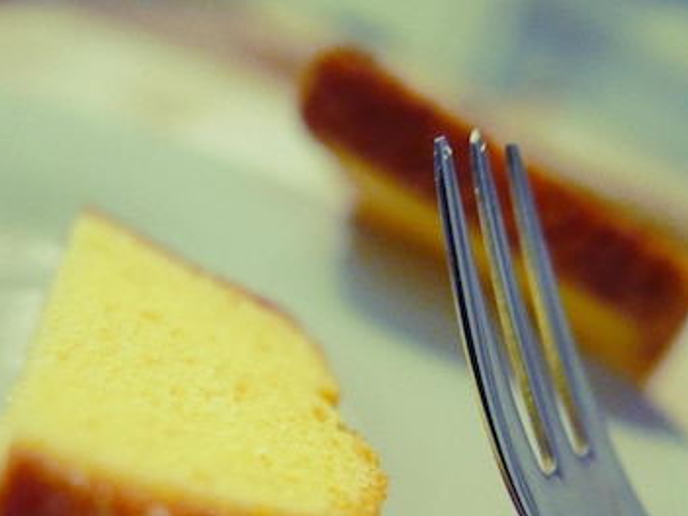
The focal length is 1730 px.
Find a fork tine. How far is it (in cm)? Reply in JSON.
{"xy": [477, 325], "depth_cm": 19.9}
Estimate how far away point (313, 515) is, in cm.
18.8
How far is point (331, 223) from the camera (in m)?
0.289
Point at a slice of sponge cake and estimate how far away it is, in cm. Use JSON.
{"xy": [167, 472], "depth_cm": 18.4}
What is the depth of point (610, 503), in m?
0.219
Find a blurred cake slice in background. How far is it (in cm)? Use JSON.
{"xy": [577, 219], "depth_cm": 28.6}
